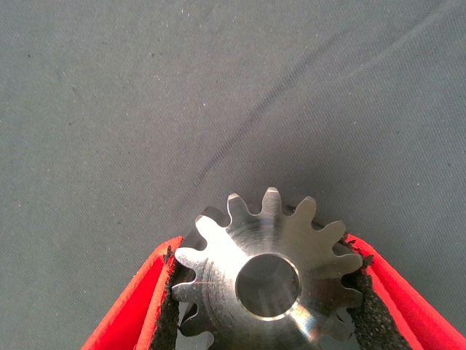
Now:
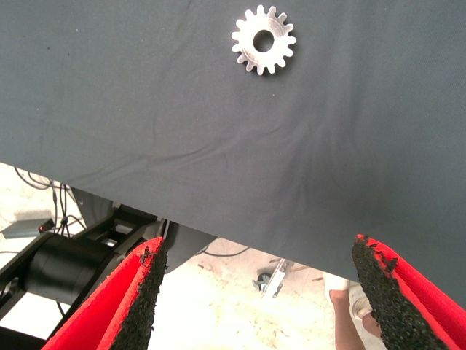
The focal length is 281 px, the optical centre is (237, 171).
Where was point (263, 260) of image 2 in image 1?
out of view
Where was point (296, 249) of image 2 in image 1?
out of view
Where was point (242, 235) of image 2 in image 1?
out of view
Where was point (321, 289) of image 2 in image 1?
out of view
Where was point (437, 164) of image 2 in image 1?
out of view
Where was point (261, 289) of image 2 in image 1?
out of view
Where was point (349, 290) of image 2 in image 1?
out of view
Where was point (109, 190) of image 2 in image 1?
out of view
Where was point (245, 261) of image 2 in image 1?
out of view
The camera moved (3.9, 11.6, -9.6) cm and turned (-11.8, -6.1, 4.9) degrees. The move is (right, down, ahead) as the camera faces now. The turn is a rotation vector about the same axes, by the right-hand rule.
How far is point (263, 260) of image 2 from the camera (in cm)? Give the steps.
In image 1: out of view, so can't triangulate
Depth: about 145.7 cm
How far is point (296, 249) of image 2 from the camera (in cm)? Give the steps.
In image 1: out of view, so can't triangulate
Depth: about 31.7 cm
